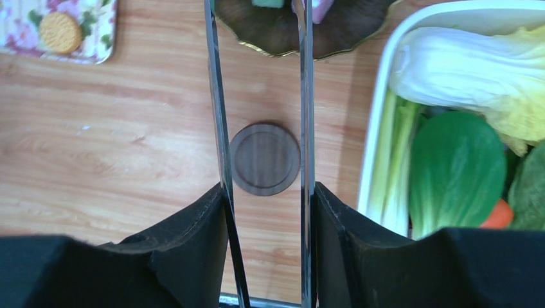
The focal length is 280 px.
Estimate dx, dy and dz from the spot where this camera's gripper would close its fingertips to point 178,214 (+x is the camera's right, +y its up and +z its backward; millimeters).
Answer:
(-26, -4, 53)

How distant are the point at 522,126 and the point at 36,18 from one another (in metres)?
0.57

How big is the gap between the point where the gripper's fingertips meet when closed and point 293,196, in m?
0.23

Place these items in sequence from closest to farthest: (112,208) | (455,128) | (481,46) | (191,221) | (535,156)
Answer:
(191,221), (481,46), (455,128), (535,156), (112,208)

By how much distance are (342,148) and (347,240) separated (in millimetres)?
301

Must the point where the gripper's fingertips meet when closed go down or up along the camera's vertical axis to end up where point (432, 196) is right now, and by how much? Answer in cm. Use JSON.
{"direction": "down", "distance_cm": 2.8}

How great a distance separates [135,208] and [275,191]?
0.663 ft

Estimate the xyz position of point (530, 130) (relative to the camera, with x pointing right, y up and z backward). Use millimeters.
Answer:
(258, 22, -270)

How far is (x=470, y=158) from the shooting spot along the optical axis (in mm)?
268

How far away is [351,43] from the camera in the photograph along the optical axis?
308 mm

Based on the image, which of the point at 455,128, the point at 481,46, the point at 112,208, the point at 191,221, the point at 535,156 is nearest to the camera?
the point at 191,221

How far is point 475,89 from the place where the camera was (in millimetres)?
258

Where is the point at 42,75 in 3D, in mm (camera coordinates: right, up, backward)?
(-304, 103, -365)

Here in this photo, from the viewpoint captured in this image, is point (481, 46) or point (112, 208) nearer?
point (481, 46)

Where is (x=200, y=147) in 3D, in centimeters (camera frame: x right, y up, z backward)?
(-9.3, 0.6, -36.9)

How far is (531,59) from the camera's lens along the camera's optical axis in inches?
9.77

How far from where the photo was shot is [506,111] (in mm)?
268

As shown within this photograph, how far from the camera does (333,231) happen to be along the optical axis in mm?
83

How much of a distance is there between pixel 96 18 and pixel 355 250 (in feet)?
1.38

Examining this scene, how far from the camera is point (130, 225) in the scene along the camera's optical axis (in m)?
0.39

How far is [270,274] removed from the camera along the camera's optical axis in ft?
1.28

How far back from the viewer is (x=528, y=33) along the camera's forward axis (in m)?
0.26

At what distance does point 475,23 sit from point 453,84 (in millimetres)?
78

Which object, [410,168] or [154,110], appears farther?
[154,110]

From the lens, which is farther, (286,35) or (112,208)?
(112,208)

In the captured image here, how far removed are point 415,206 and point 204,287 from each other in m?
0.29

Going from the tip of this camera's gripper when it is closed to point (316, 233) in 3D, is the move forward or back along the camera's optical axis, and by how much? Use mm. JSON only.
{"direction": "back", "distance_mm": 37}
